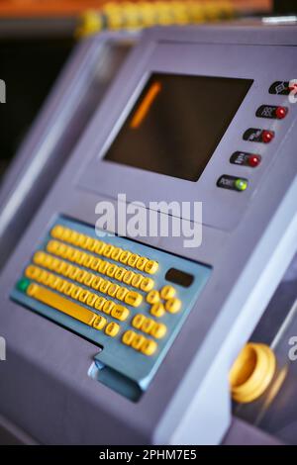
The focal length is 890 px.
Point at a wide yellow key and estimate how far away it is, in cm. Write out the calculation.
Pixel: (60, 304)
Endpoints: (28, 287), (93, 320)
Apparent size = sqrt((93 - 28)**2 + (320 - 287)**2) = 73 px
True size ~ 12.3 cm
Depth = focal length * true size / apparent size = 890 * 12.3 / 73 = 150.0 cm
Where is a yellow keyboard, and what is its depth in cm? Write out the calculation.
Pixel: (112, 295)
Endpoints: (33, 257), (179, 326)
Apparent size = sqrt((179 - 33)**2 + (326 - 257)**2) = 161 px
True size ~ 26.1 cm
Depth = focal length * true size / apparent size = 890 * 26.1 / 161 = 144.3 cm
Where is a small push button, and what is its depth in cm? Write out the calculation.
Pixel: (233, 183)
Endpoints: (218, 180), (247, 185)
Apparent size = sqrt((247 - 218)**2 + (185 - 180)**2) = 29 px
True size ~ 4.7 cm
Depth = focal length * true size / apparent size = 890 * 4.7 / 29 = 144.2 cm
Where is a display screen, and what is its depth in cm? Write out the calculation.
Pixel: (177, 123)
Endpoints: (118, 162), (248, 79)
Apparent size = sqrt((248 - 118)**2 + (162 - 79)**2) = 154 px
True size ~ 27.1 cm
Depth = focal length * true size / apparent size = 890 * 27.1 / 154 = 156.6 cm
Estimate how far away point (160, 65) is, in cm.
164.6
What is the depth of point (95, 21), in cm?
199.2
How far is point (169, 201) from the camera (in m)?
1.470
